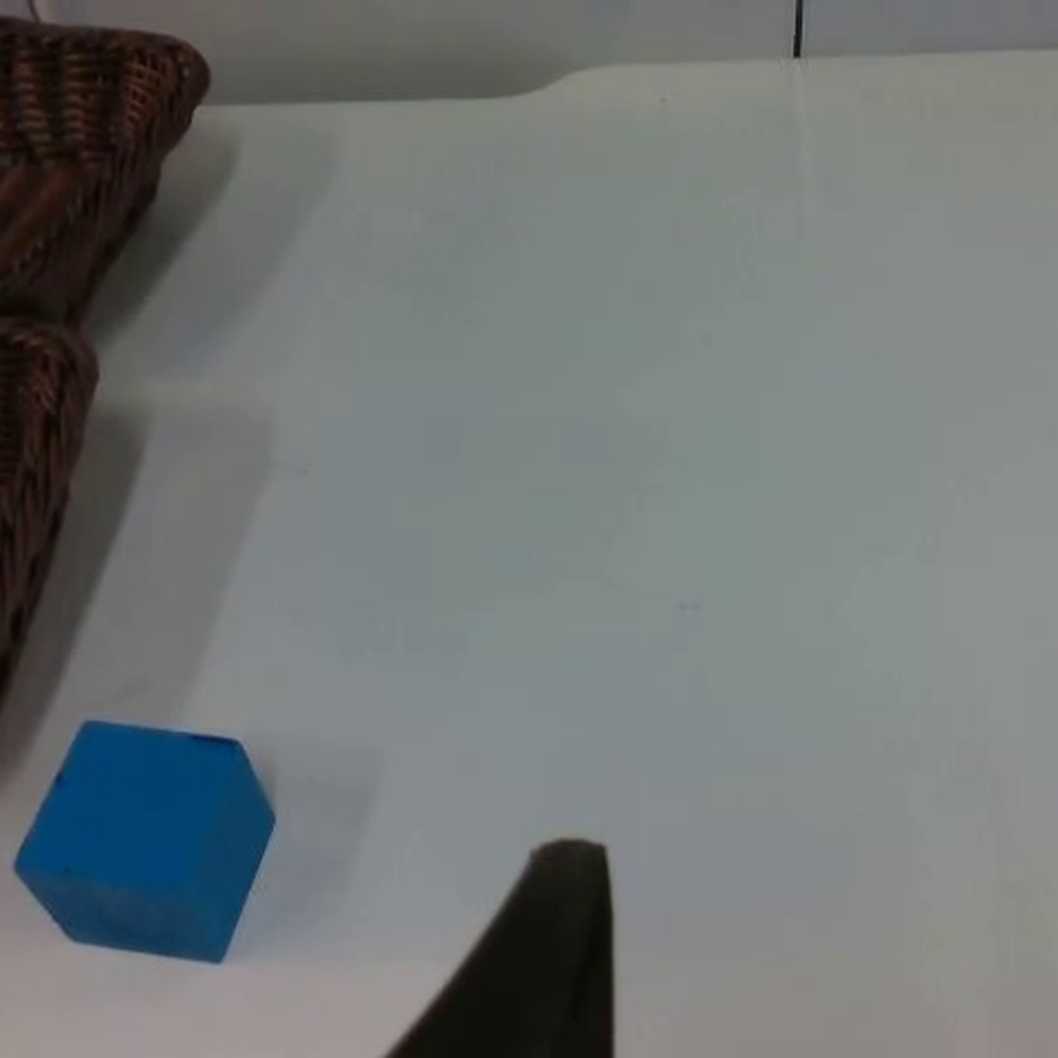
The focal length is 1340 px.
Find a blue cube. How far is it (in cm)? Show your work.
Pixel: (139, 854)
Edge pixels: (36, 821), (260, 857)
Apparent size = sqrt((260 - 36)^2 + (857 - 821)^2) = 227 px
Physical size ≈ 6.5 cm
Distance = focal length * physical size / apparent size = 1340 * 6.5 / 227 = 38.4 cm
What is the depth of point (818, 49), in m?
0.72
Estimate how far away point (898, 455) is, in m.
0.54
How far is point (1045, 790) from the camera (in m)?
0.44
